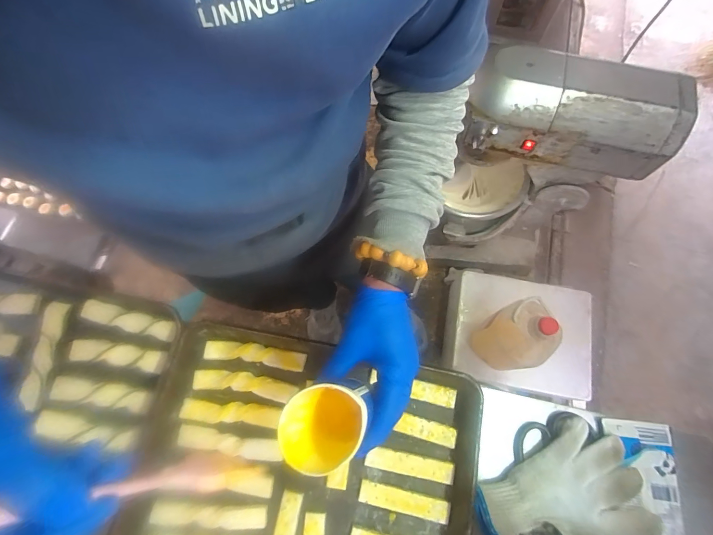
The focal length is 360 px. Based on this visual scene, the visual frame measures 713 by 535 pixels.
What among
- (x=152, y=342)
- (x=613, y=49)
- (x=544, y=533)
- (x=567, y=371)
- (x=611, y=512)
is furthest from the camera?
(x=613, y=49)

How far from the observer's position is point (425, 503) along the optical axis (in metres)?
0.443

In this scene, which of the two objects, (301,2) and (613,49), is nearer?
(301,2)

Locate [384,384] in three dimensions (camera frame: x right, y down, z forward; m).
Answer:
(0.026, 0.108, 0.330)

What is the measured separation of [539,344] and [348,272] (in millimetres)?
469

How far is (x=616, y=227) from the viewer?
2245 mm

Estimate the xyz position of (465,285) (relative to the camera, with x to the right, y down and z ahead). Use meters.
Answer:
(0.345, 0.056, 1.120)

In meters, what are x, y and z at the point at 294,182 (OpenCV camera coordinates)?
(-0.050, -0.070, 0.296)

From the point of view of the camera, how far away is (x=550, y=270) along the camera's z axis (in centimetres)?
139.1

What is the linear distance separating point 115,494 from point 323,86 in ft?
0.920

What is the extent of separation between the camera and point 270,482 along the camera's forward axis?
453mm

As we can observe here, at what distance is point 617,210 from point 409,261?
99.89 inches

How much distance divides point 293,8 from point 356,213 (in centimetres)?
38.1

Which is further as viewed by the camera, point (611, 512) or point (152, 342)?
point (152, 342)

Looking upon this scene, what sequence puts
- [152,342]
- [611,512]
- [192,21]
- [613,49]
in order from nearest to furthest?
[192,21], [611,512], [152,342], [613,49]

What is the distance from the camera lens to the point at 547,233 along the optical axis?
139.7 cm

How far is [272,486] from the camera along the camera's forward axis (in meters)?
0.453

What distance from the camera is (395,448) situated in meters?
0.465

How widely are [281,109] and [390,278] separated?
18.8 centimetres

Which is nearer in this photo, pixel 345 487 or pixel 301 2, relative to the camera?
pixel 301 2

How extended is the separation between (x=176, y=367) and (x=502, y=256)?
1.018m

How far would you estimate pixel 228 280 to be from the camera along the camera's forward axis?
22.67 inches

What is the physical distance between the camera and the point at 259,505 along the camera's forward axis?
451mm
